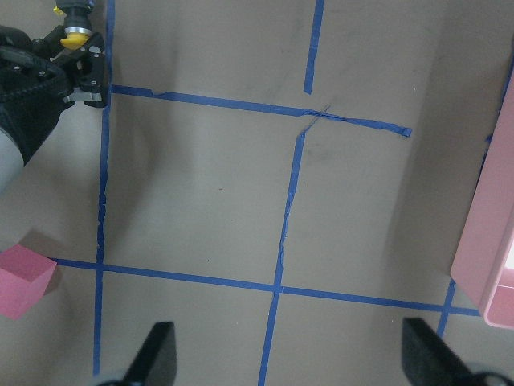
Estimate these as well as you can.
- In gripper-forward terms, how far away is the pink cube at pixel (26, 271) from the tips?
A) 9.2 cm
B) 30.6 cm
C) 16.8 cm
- B
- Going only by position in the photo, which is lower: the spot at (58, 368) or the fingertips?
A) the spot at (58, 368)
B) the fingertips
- A
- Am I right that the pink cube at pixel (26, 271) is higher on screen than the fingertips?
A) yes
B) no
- A
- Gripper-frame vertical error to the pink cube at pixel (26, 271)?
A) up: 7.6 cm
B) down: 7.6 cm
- B
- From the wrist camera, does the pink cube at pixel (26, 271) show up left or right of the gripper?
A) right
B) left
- B
